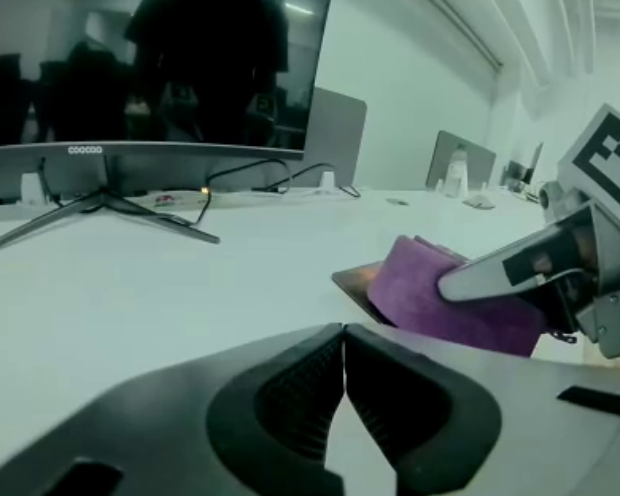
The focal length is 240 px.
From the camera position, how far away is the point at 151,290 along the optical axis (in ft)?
0.697

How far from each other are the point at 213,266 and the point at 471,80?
1822 millimetres

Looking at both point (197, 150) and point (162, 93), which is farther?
point (197, 150)

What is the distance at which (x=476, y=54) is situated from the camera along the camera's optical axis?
104.3 cm

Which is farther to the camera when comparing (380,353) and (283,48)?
(283,48)

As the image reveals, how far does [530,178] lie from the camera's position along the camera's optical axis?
142.7cm

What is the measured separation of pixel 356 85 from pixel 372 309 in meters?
0.900

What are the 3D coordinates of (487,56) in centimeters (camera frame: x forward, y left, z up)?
(109.0, -124.8, 133.6)

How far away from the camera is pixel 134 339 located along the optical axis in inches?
6.40

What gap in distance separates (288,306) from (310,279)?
5.1cm

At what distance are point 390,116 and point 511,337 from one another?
3.466 feet

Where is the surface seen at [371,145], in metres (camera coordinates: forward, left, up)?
(0.955, -0.263, 0.445)

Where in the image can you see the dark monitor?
[123,24]

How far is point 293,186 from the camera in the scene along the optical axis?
1.814 feet

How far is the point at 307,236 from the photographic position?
1.192 ft

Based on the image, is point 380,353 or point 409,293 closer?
point 380,353

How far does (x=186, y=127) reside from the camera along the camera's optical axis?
27.3 cm

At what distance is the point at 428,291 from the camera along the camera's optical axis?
0.187m
